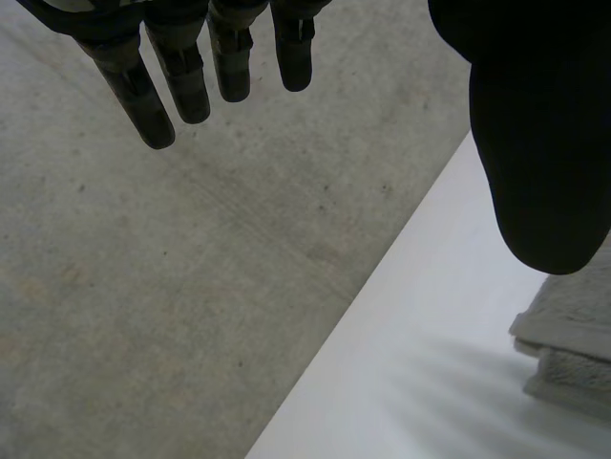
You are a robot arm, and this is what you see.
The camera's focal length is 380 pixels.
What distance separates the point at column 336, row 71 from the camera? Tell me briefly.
The depth of the point at column 336, row 71 is 0.736 m.
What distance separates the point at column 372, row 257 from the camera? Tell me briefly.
The depth of the point at column 372, row 257 is 0.716 m.
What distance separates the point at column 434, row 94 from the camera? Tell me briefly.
The depth of the point at column 434, row 94 is 0.782 m.
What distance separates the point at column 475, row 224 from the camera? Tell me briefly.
The depth of the point at column 475, row 224 is 0.479 m.
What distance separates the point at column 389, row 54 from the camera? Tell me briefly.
The depth of the point at column 389, row 54 is 0.767 m.
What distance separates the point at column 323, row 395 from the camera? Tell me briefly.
The depth of the point at column 323, row 395 is 0.529 m.
